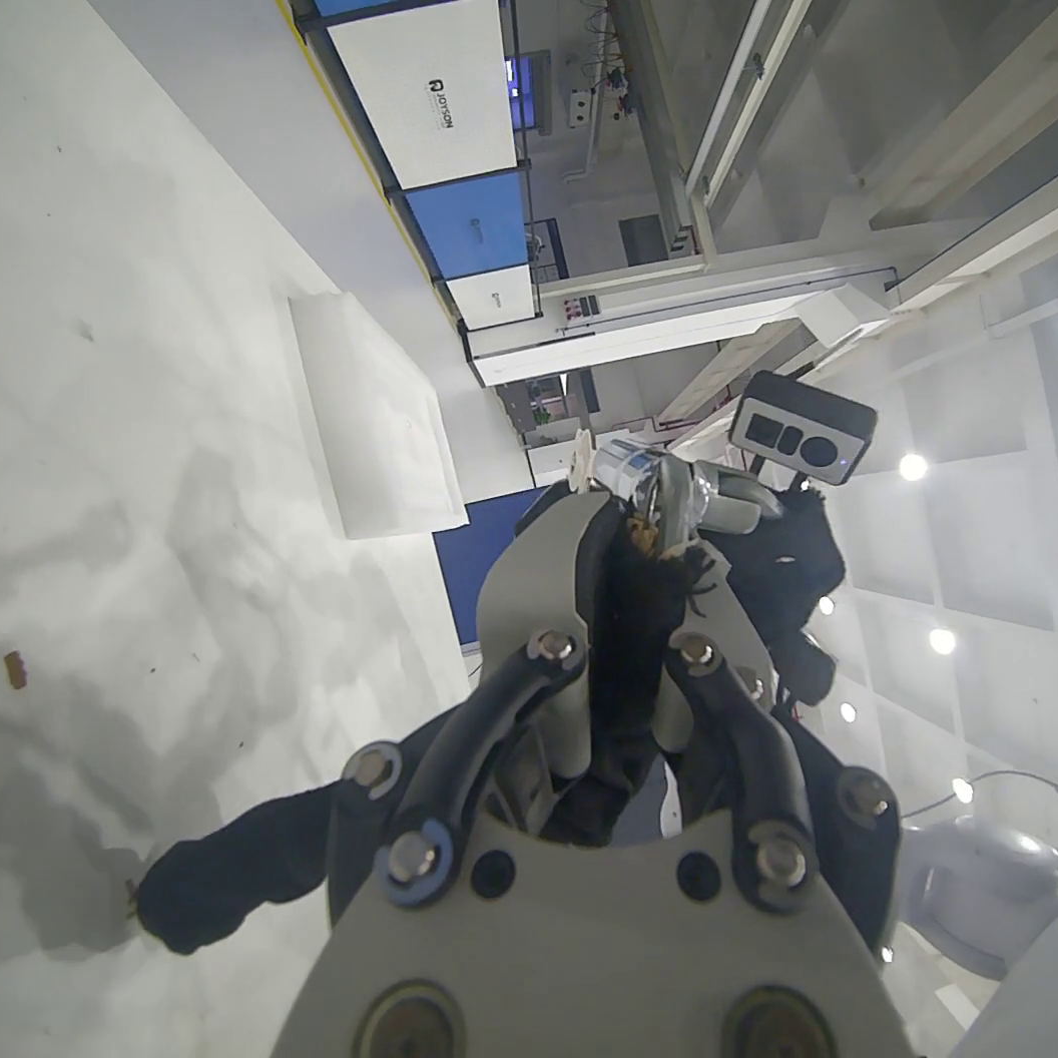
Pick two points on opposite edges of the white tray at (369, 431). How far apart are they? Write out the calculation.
Real span ≈ 20.6 cm
Edges: (347, 292), (407, 534)
Span in pixels = sqrt((407 - 347)^2 + (534 - 292)^2) = 249 px
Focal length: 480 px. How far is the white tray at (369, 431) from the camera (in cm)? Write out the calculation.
Depth = focal length * real span / span in pixels = 480 * 20.6 / 249 = 39.7 cm
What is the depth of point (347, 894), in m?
0.06
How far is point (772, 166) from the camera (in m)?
5.13
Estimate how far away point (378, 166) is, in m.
3.24
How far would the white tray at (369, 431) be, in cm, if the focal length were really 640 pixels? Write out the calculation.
Depth = focal length * real span / span in pixels = 640 * 20.6 / 249 = 52.9 cm
